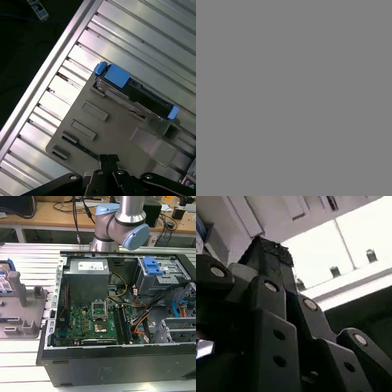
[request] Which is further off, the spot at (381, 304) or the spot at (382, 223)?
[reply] spot at (381, 304)
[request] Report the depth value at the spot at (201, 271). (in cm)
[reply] 10
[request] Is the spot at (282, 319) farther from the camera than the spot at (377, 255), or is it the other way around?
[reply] spot at (377, 255)
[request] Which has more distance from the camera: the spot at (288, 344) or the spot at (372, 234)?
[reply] spot at (372, 234)
